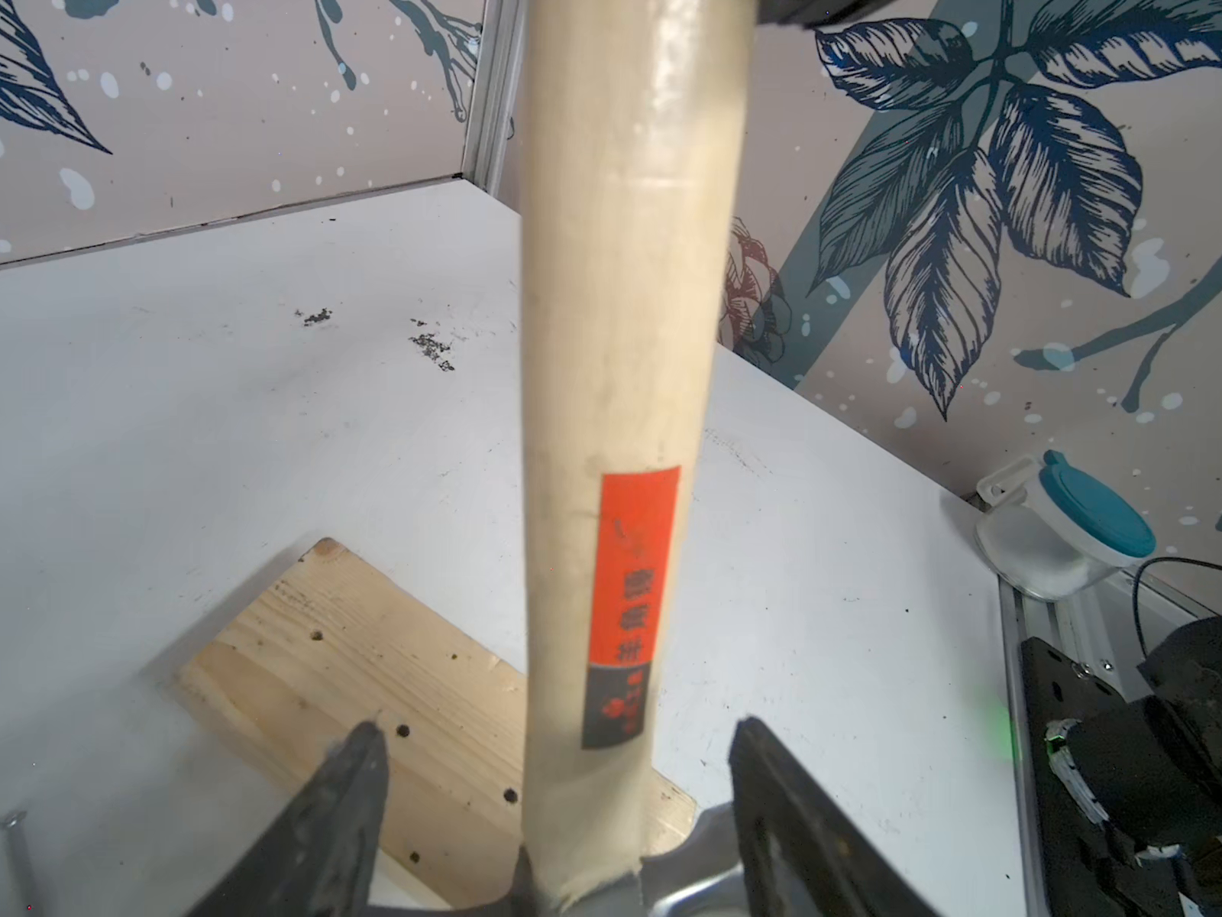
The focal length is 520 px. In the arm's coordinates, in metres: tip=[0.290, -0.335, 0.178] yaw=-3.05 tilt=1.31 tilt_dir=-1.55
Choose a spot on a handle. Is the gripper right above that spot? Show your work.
Handle: pixel (633, 71)
Where the gripper would land: (539, 763)
Error right in the picture ≈ -0.017 m (measured parallel to the ground, though from here the point appears right of the landing spot)
Error up in the picture ≈ 0.039 m
Picture right, in the arm's axes = (cos(yaw), sin(yaw)) = (cos(-3.05), sin(-3.05)) = (-0.996, -0.091)
Picture up, in the arm's axes = (-sin(yaw), cos(yaw)) = (0.091, -0.996)
Move = error right × picture right + error up × picture up = -0.017 × (-0.996, -0.091) + 0.039 × (0.091, -0.996) = (0.020, -0.037) m
New position = tip + move = (0.290, -0.335) + (0.020, -0.037) = (0.310, -0.372) m
Distance to move = √(0.020² + (-0.037)²) = 0.042 m
Lined up (within 0.02 m)? 0.042 ≥ 0.02, so no
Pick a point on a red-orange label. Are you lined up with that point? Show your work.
Red-orange label: pixel (638, 498)
Where the gripper would land: (539, 763)
Error right in the picture ≈ 0.002 m
Error up in the picture ≈ 0.022 m
Picture right, in the arm's axes = (cos(yaw), sin(yaw)) = (cos(-3.05), sin(-3.05)) = (-0.996, -0.091)
Picture up, in the arm's axes = (-sin(yaw), cos(yaw)) = (0.091, -0.996)
Move = error right × picture right + error up × picture up = 0.002 × (-0.996, -0.091) + 0.022 × (0.091, -0.996) = (0.000, -0.022) m
New position = tip + move = (0.290, -0.335) + (0.000, -0.022) = (0.290, -0.357) m
Distance to move = √(0.000² + (-0.022)²) = 0.022 m
Lined up (within 0.02 m)? 0.022 ≥ 0.02, so no
